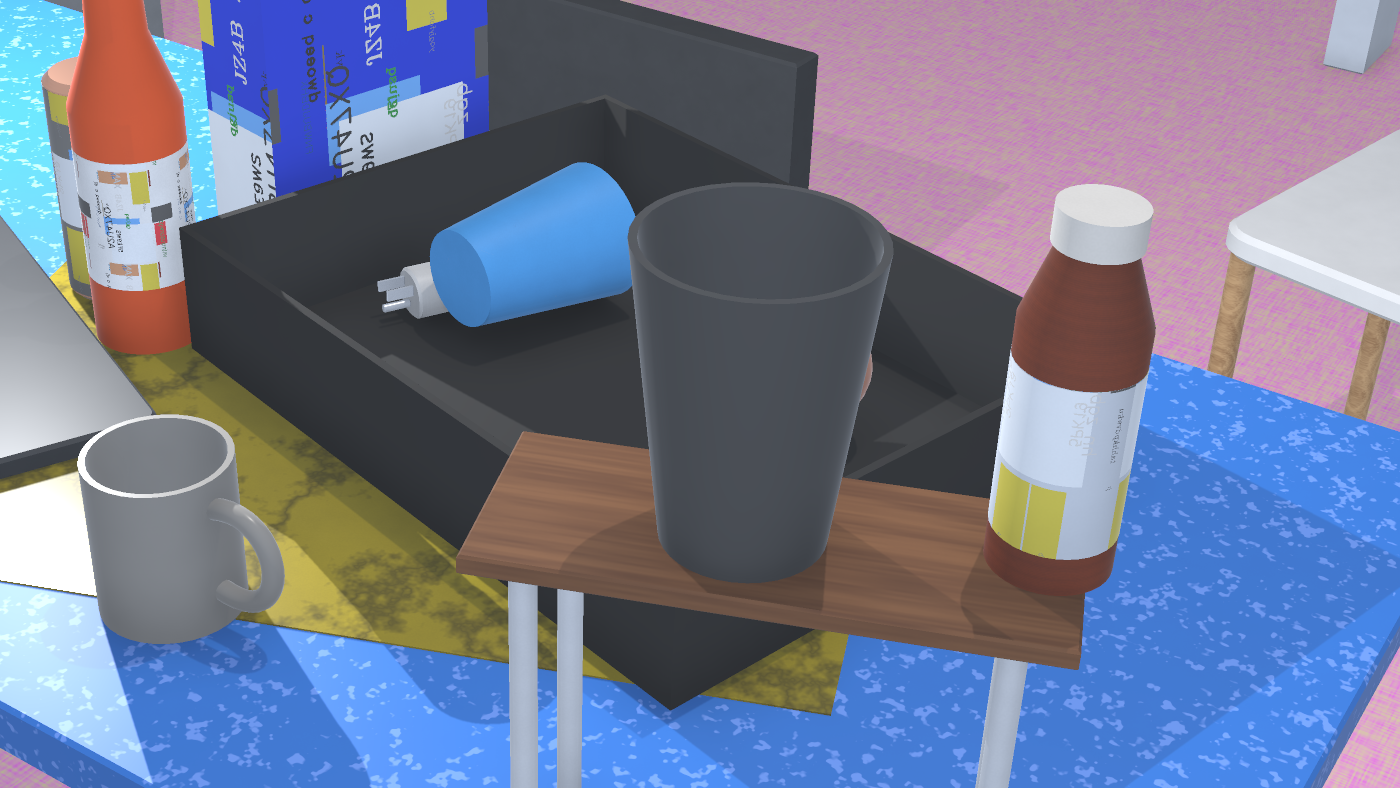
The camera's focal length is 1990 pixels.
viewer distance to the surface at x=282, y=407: 1050mm
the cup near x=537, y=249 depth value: 1094mm
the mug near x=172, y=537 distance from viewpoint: 862mm
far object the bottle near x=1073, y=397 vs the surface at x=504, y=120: the surface at x=504, y=120
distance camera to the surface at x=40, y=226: 1231mm
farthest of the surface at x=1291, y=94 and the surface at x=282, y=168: the surface at x=1291, y=94
